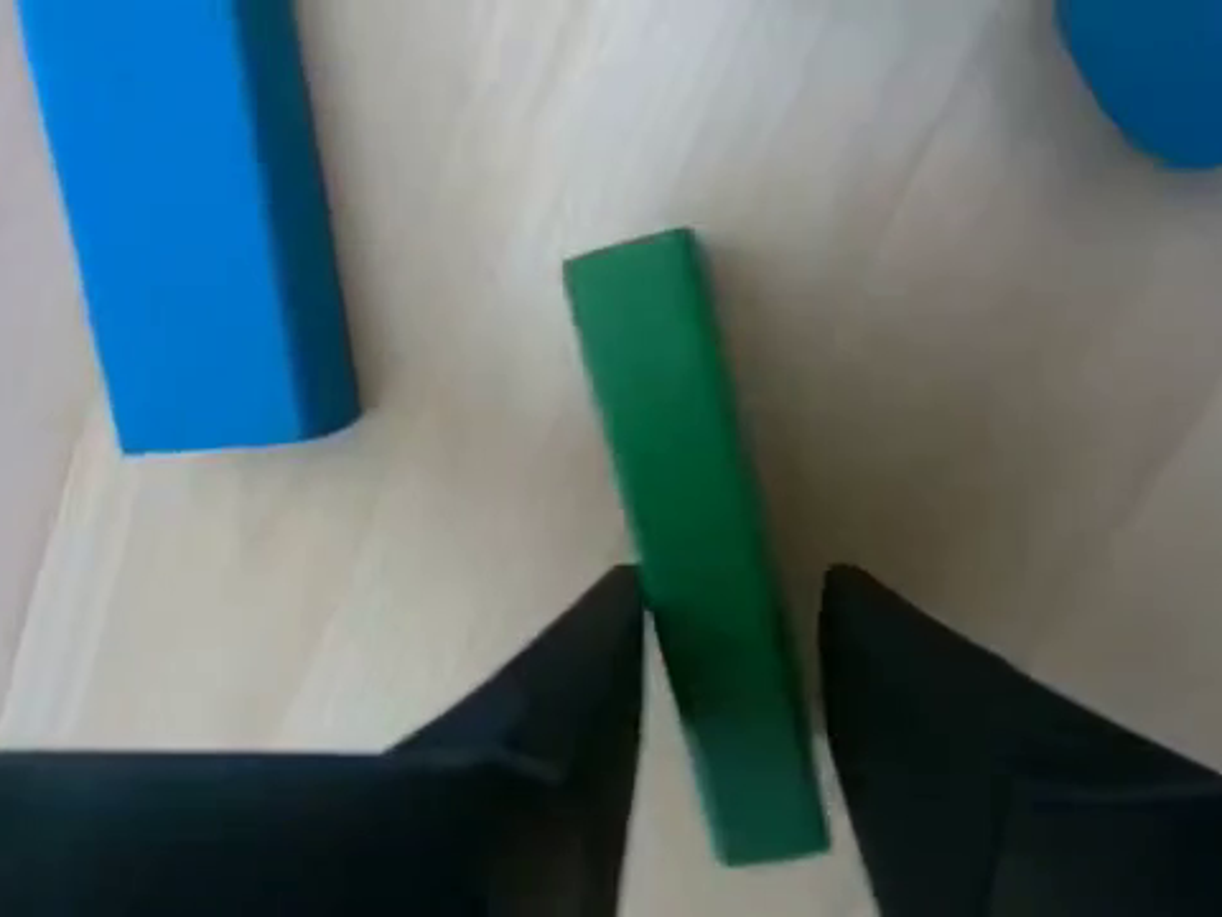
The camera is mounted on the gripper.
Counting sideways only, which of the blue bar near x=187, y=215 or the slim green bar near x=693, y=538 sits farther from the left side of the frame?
the slim green bar
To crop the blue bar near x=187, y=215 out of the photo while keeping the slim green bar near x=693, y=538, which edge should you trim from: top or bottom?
top
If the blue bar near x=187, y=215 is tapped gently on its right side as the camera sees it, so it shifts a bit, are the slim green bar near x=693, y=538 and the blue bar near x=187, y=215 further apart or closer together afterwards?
further apart
